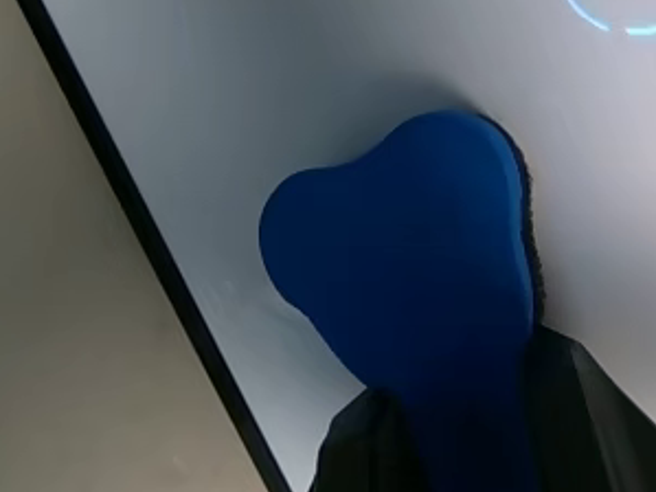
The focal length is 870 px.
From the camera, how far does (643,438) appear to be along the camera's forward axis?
0.095 meters

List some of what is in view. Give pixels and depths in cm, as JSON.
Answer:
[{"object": "blue eraser", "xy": [413, 284], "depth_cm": 12.3}]

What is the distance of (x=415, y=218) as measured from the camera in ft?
0.392

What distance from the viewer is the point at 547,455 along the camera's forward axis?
0.314 feet

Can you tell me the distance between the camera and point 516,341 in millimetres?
122
